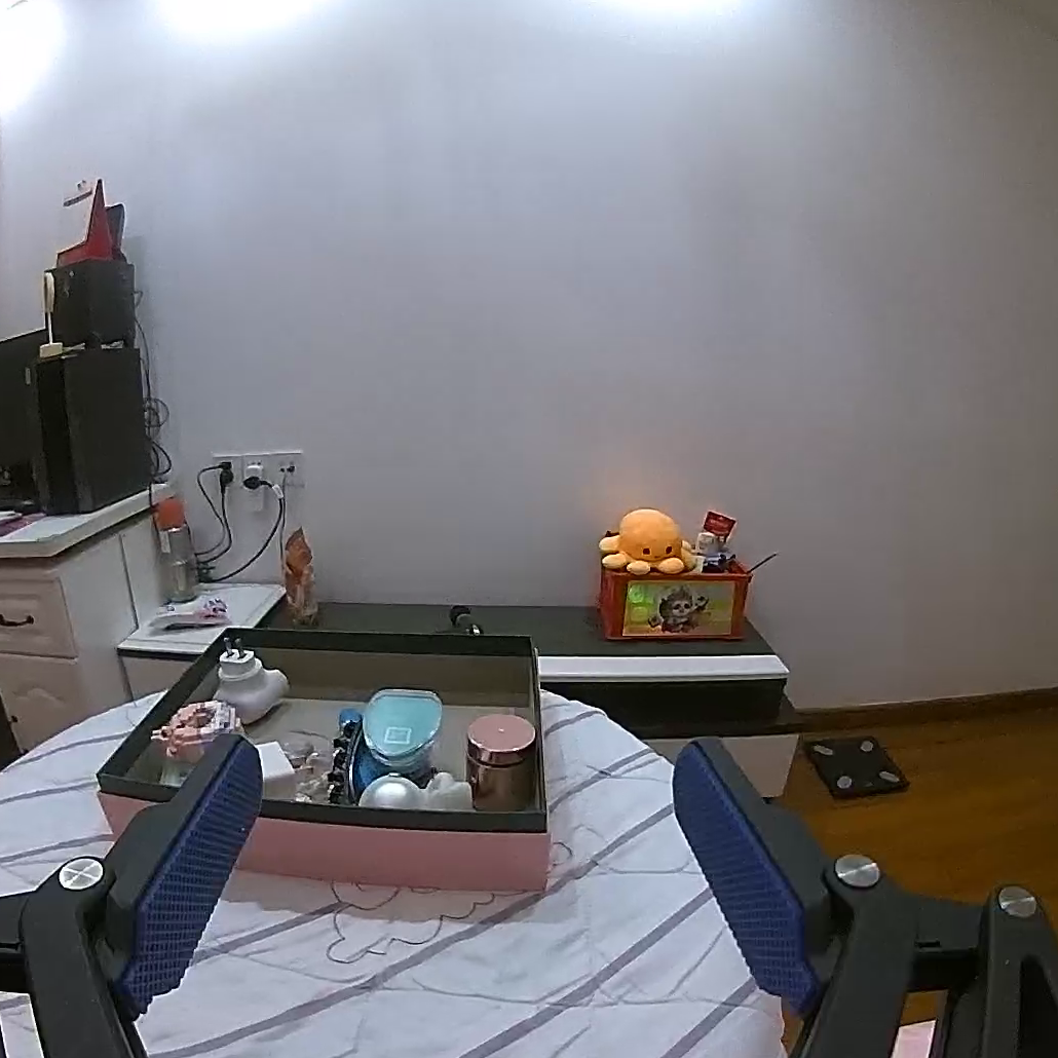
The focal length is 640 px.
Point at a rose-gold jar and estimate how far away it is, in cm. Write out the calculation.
Pixel: (501, 750)
Edges: (466, 762), (535, 762)
Span in the image = 535 − 466 = 69 px
Physical span ≈ 4.3 cm
Depth = focal length × physical span / span in the image = 640 × 4.3 / 69 = 39.9 cm
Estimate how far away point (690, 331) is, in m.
1.343
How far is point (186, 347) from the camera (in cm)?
142.0
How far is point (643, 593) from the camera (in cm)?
132.9
